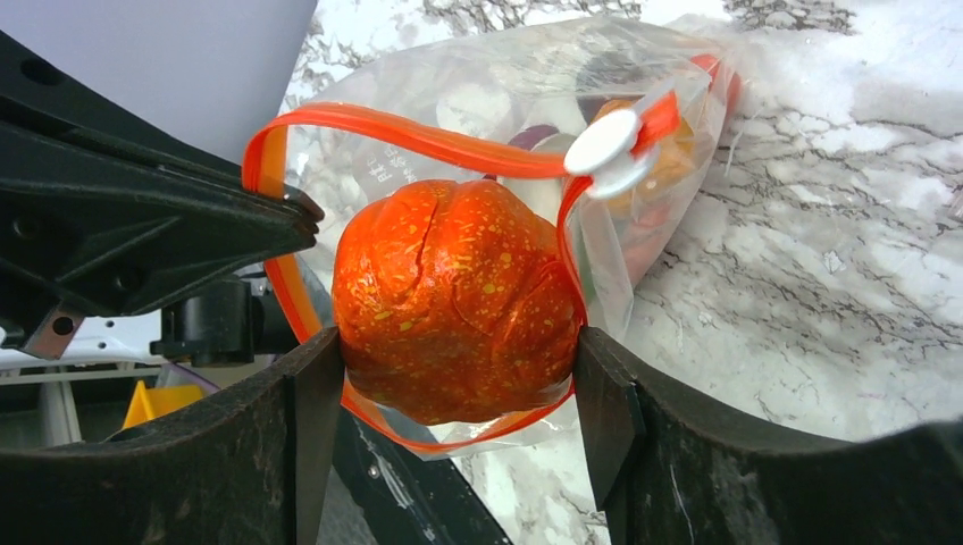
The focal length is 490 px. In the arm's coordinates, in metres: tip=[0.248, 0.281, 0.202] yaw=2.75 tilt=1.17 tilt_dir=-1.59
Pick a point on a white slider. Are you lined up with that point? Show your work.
White slider: at (602, 148)
Where the gripper would land if it went straight down: (462, 336)
Offset right in the image: about 0.053 m
Offset up in the image: about 0.042 m
Image right, in the arm's axes = (cos(yaw), sin(yaw)) = (cos(2.75), sin(2.75)) = (-0.924, 0.382)
Image up, in the arm's axes = (-sin(yaw), cos(yaw)) = (-0.382, -0.924)
Move = offset right * image right + offset up * image up = 0.053 * (-0.924, 0.382) + 0.042 * (-0.382, -0.924) = (-0.065, -0.019) m
Target = tip + move = (0.248, 0.281) + (-0.065, -0.019) = (0.183, 0.262) m
Distance to move = sqrt((-0.065)^2 + (-0.019)^2) = 0.068 m
Lined up (within 0.02 m)? 0.068 >= 0.02, so no
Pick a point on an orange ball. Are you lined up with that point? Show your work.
Orange ball: at (454, 300)
Where the gripper would land if it went straight down: (462, 336)
Offset right in the image: about 0.021 m
Offset up in the image: about 0.007 m
Image right, in the arm's axes = (cos(yaw), sin(yaw)) = (cos(2.75), sin(2.75)) = (-0.924, 0.382)
Image up, in the arm's axes = (-sin(yaw), cos(yaw)) = (-0.382, -0.924)
Move = offset right * image right + offset up * image up = 0.021 * (-0.924, 0.382) + 0.007 * (-0.382, -0.924) = (-0.022, 0.002) m
Target = tip + move = (0.248, 0.281) + (-0.022, 0.002) = (0.226, 0.283) m
Distance to move = sqrt((-0.022)^2 + 0.002^2) = 0.022 m
Lined up (within 0.02 m)? 0.022 >= 0.02, so no
